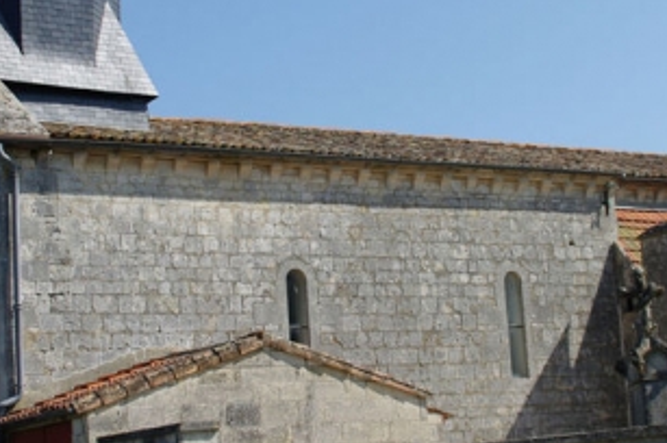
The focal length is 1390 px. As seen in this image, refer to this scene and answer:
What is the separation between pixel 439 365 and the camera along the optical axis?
20342 millimetres

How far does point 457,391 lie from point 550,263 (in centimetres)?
278

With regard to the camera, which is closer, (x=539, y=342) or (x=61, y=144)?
(x=61, y=144)

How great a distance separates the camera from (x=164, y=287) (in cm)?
1861

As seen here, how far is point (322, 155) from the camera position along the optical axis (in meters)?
19.8

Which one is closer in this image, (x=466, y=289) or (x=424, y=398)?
(x=424, y=398)

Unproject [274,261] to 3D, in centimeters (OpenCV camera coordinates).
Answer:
(-82, 56, 1950)

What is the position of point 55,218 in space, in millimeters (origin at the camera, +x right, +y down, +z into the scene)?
(-3578, -42, 18055)

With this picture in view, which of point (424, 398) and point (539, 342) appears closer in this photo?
point (424, 398)

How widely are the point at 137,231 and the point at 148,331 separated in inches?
52.7

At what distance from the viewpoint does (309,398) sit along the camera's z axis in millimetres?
16709

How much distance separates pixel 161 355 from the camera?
1836 centimetres

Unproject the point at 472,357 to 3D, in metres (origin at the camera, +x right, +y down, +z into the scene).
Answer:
(2.07, 2.02, 20.65)

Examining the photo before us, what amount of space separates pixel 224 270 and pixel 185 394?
3119mm

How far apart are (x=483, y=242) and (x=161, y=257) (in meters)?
5.26

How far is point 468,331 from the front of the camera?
20.7 meters

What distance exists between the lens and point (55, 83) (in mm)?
20347

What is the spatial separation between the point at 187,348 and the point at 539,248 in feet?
20.2

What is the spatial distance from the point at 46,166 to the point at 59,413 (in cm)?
367

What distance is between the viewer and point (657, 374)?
60.6 feet

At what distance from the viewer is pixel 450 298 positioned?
2074 cm
